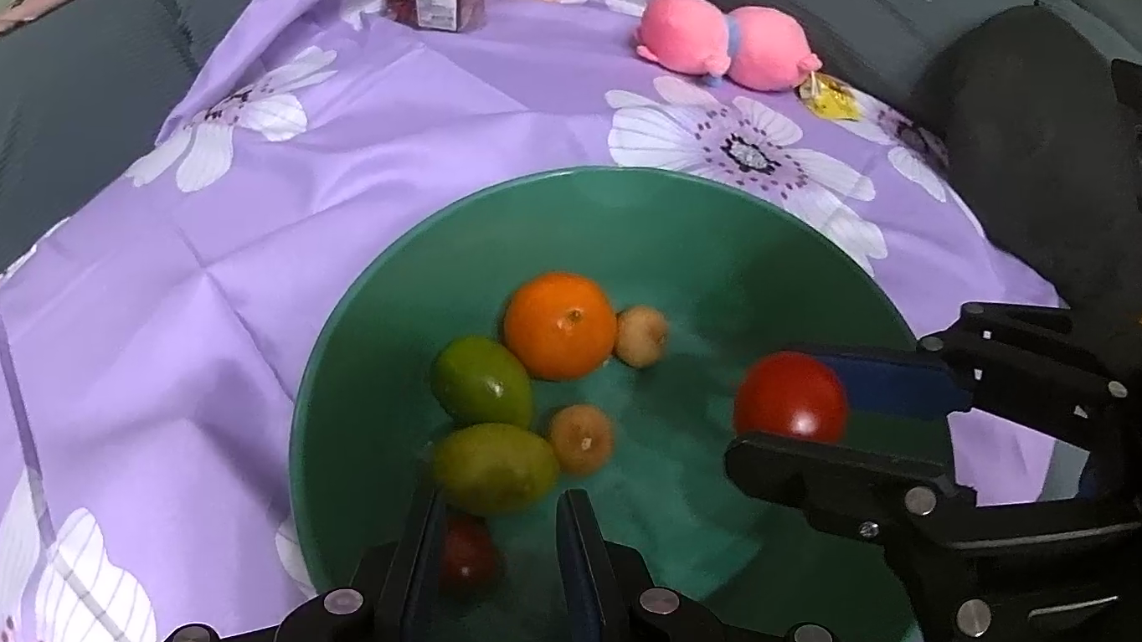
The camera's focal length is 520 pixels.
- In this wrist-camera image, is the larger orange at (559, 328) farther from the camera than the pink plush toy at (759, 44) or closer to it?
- closer
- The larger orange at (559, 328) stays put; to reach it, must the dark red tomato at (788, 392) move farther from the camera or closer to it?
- farther
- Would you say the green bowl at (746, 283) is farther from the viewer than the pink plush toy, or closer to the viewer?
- closer
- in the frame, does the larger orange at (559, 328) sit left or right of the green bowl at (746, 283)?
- left
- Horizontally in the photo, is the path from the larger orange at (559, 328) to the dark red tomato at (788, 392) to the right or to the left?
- right
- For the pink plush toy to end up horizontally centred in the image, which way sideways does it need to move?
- left
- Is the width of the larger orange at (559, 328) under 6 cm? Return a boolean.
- true
